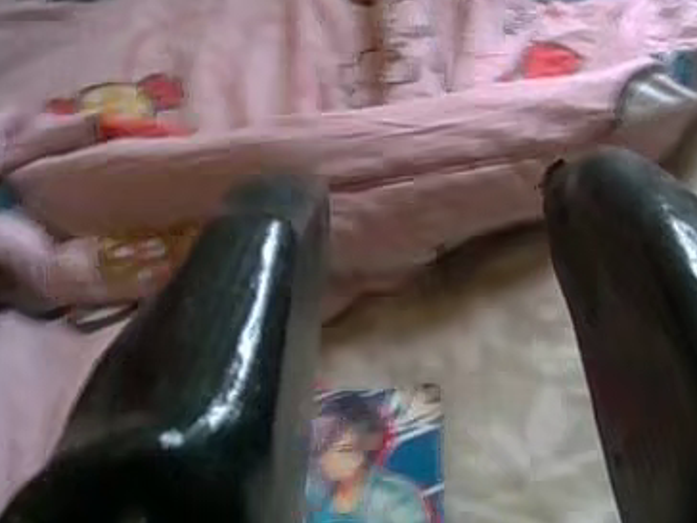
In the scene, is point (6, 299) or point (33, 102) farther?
point (33, 102)

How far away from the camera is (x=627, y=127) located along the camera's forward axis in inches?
21.64

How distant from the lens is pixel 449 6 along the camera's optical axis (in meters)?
0.733

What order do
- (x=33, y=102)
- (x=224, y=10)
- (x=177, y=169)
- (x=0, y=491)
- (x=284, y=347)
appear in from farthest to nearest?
(x=224, y=10), (x=33, y=102), (x=177, y=169), (x=0, y=491), (x=284, y=347)

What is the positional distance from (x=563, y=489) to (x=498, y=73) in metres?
0.360

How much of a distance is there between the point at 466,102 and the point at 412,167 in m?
0.071

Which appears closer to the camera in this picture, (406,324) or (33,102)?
(406,324)

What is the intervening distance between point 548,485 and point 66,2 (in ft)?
2.065

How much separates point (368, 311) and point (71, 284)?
0.194 metres

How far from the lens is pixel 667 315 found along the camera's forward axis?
0.064 m

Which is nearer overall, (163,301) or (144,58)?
(163,301)

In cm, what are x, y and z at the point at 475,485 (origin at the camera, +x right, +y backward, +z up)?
(7.2, -43.6, -12.6)

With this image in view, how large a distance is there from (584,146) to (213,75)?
349mm

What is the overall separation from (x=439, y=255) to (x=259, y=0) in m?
0.408

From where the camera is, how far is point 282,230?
0.076m

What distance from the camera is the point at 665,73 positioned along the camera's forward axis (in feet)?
1.885

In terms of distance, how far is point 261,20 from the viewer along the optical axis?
2.510ft

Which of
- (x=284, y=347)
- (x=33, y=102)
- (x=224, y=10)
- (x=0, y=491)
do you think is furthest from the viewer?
(x=224, y=10)

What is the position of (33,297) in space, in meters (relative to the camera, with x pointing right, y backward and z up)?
(-0.202, -0.514, -0.023)

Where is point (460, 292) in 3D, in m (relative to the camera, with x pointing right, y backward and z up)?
(0.078, -0.531, -0.021)

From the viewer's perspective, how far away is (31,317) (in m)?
0.513

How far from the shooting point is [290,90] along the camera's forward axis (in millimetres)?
682

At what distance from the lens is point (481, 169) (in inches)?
19.97
